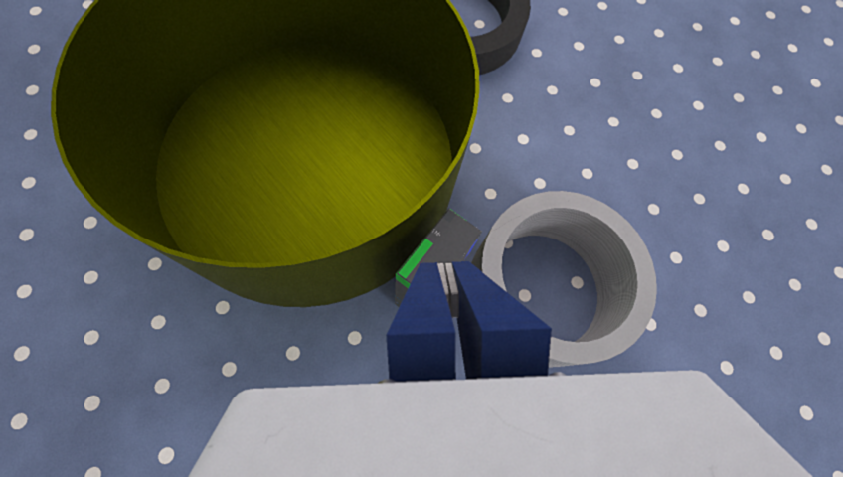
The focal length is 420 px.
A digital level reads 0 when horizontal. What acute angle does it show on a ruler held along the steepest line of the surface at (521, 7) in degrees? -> 0°
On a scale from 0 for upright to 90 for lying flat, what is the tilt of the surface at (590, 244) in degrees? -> 0°
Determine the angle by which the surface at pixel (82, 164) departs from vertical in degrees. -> 0°
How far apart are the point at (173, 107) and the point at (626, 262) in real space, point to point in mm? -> 309 mm
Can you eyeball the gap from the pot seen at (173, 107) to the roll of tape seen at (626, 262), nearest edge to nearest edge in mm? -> 30 mm
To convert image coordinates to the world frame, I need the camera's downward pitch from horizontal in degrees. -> 70°
